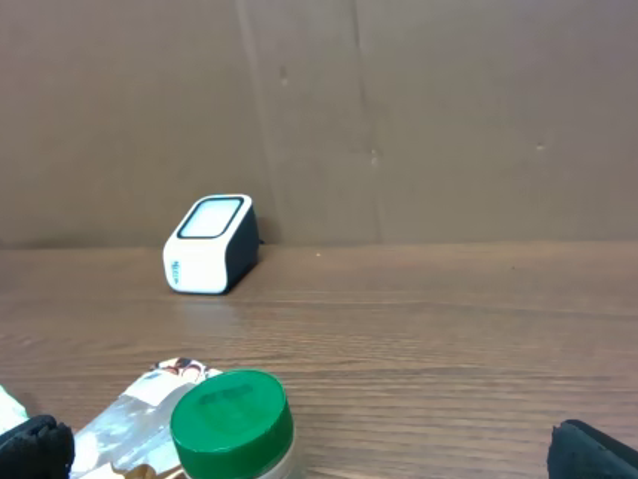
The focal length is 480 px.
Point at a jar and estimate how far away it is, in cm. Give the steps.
Location: (232, 424)
Opposite edges: (186, 472), (294, 443)
Span in pixels = sqrt((294 - 186)**2 + (472 - 443)**2) = 112 px
Actual span ~ 5.8 cm
Distance from the camera = focal length * actual span / span in pixels = 480 * 5.8 / 112 = 24.9 cm
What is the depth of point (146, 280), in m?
0.66
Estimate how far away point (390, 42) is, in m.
0.54
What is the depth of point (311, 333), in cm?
47.6
